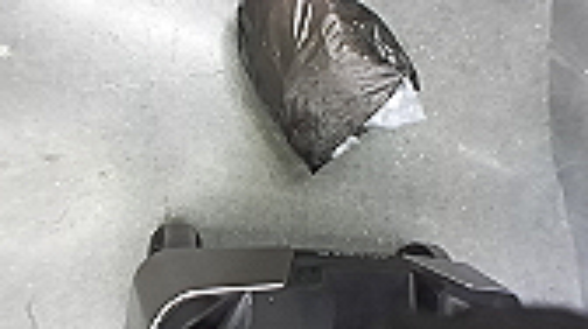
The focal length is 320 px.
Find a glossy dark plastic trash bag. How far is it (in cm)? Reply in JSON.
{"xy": [341, 75], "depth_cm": 49.1}
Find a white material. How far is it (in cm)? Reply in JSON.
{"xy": [404, 106], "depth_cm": 52.6}
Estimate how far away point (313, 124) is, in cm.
54.1
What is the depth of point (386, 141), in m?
0.82
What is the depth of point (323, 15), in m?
0.49
